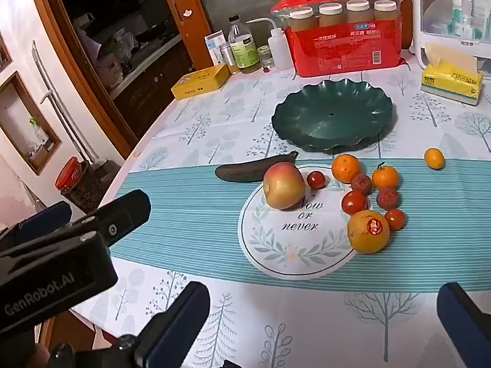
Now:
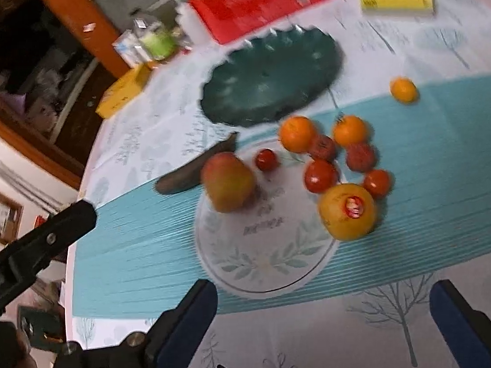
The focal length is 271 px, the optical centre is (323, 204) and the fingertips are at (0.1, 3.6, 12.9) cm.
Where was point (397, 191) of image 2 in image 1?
[407, 230]
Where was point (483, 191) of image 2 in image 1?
[473, 246]
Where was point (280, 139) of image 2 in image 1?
[332, 168]
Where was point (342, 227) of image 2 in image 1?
[362, 239]
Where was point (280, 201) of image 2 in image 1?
[318, 213]
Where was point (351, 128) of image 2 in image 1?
[387, 176]
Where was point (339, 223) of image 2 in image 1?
[360, 235]
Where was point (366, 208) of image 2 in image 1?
[383, 230]
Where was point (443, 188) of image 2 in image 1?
[442, 237]
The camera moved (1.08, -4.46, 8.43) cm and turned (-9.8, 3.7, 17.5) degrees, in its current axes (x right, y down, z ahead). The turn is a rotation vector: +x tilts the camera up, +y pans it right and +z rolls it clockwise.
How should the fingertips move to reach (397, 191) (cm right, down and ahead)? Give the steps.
In image 1: (407, 230)
Lens distortion: small
Corrected for the turn = (407, 230) rotated by (9.8, -3.7, -17.5) degrees = (386, 161)
Shift in y = 161 - 191 = -30 px
Pixels from centre = 161 - 204 = -43 px
Depth = (focal length * move down - pixels from centre * move ahead) / shift = (271 * (-4.46) - (-43) * 8.43) / (-30) = (-1208.66 - (-362.49)) / (-30) = -846.17 / (-30) = 28.2 cm
Right of the camera: about 8.0 cm
Down from the camera: about -1.5 cm
From the fingertips = (right, down, depth) - fingertips = (8.0, -1.5, 28.2) - (0.1, 3.6, 12.9) = (7.9, -5.1, 15.3) cm
Is that point where the fingertips would close? no
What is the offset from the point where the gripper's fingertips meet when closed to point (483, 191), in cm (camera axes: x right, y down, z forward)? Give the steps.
In image 1: (473, 246)
Lens distortion: large, but it mostly cancels out here
Corrected for the turn = (473, 246) rotated by (9.8, -3.7, -17.5) degrees = (450, 157)
Shift in y = 157 - 191 = -34 px
Pixels from centre = 157 - 204 = -47 px
Depth = (focal length * move down - pixels from centre * move ahead) / shift = (271 * (-4.46) - (-47) * 8.43) / (-34) = (-1208.66 - (-396.21)) / (-34) = -812.45 / (-34) = 23.9 cm
Right of the camera: about 16.2 cm
Down from the camera: about -1.3 cm
From the fingertips = (right, down, depth) - fingertips = (16.2, -1.3, 23.9) - (0.1, 3.6, 12.9) = (16.1, -4.9, 11.0) cm
Is that point where the fingertips would close? no
